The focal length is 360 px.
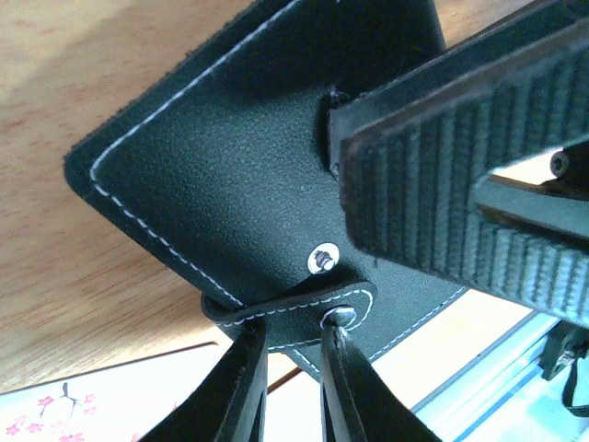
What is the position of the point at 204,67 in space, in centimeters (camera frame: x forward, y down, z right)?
(5.7, -2.4, -1.4)

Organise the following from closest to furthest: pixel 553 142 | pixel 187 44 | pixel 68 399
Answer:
pixel 553 142 → pixel 187 44 → pixel 68 399

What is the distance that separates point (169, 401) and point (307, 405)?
2.43 inches

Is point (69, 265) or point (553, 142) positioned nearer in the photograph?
point (553, 142)

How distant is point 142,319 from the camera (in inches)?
3.48

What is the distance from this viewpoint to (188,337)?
0.099m

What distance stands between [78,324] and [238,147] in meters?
0.056

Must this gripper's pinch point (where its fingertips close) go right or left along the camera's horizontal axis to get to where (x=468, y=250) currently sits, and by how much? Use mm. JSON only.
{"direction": "right", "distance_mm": 21}

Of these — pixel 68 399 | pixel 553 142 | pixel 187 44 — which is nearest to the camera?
pixel 553 142

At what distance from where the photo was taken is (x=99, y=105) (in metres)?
0.064

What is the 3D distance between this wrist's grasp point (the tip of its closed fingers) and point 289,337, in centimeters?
0.5

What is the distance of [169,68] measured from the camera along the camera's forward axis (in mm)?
67

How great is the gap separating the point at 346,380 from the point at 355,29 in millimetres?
64

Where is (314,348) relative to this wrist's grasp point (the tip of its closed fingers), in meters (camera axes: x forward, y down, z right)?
(0.002, 0.001, 0.005)

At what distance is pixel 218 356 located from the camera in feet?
0.351

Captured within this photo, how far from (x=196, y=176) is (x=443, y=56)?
1.91 inches

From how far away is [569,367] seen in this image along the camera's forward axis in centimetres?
31.0

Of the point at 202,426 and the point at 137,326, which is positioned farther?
the point at 137,326

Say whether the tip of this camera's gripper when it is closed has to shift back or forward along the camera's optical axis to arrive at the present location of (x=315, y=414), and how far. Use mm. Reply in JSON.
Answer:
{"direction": "forward", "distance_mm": 56}

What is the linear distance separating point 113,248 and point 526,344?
0.293 metres

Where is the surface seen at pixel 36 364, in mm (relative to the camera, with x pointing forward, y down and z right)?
(80, 33, -57)

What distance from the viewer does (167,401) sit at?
0.105 meters

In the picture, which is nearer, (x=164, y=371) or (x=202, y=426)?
(x=202, y=426)

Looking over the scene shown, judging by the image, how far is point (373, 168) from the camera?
1.64 inches

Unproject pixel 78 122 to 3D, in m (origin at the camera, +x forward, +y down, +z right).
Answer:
(0.064, -0.017, -0.038)

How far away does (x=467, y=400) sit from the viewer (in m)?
0.252

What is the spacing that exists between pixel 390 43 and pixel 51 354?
9.8 cm
